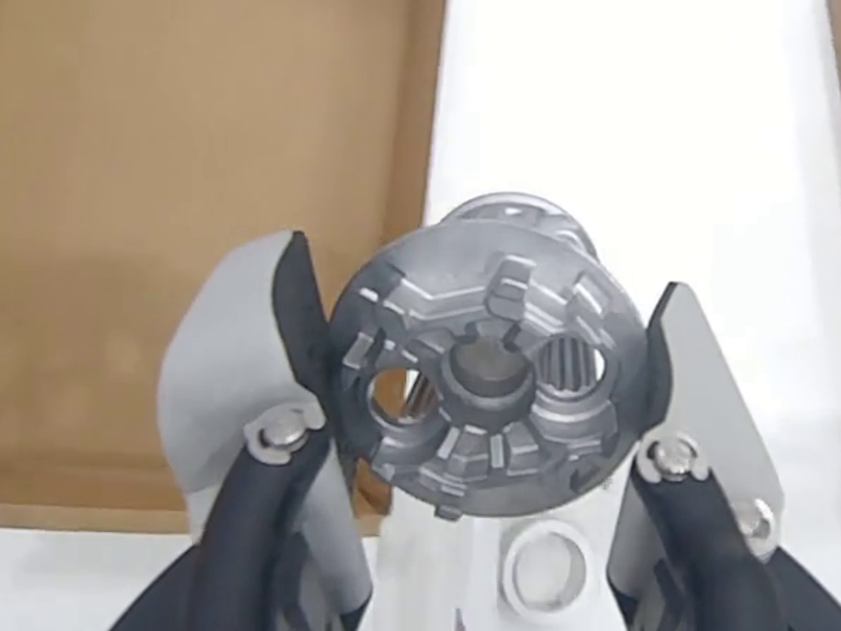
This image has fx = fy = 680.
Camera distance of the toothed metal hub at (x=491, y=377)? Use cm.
roughly 12.3 cm

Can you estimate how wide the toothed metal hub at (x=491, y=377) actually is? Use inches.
roughly 2.2 in

